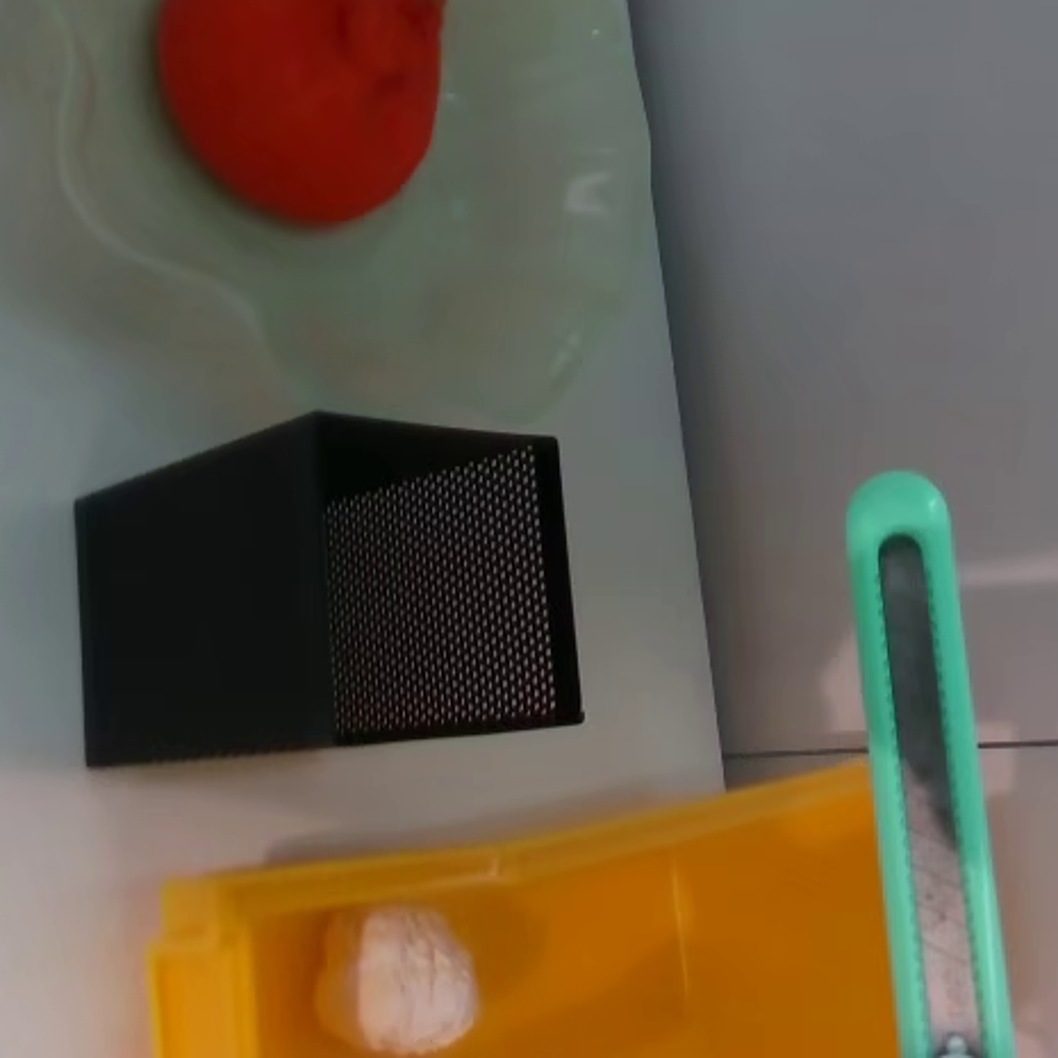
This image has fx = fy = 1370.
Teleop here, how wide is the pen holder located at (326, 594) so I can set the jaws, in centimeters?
6.9
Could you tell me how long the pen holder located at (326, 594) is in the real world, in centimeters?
12.7
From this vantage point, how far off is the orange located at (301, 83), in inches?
14.7
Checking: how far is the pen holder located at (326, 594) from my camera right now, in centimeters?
28.6
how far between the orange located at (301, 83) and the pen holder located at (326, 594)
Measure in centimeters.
16.1
